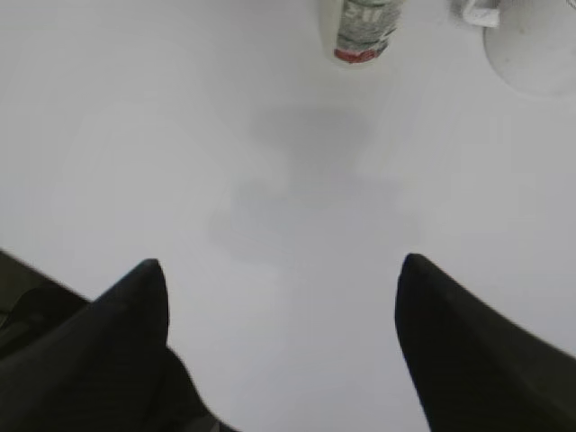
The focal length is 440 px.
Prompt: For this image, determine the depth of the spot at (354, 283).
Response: ~30.4 cm

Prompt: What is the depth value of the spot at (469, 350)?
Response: ~7.9 cm

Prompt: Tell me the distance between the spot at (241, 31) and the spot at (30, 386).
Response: ~31.0 cm

